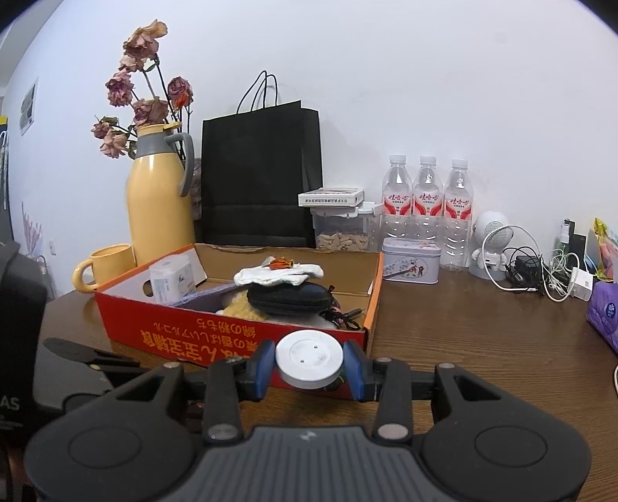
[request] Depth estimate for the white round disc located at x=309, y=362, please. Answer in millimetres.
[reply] 122 millimetres
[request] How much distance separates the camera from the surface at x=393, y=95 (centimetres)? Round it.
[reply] 54 centimetres
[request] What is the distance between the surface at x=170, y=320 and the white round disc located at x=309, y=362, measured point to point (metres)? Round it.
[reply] 0.19 metres
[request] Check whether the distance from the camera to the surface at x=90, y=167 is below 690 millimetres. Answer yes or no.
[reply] no
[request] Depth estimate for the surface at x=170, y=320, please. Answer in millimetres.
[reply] 252 millimetres
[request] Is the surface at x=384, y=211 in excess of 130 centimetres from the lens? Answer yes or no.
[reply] no
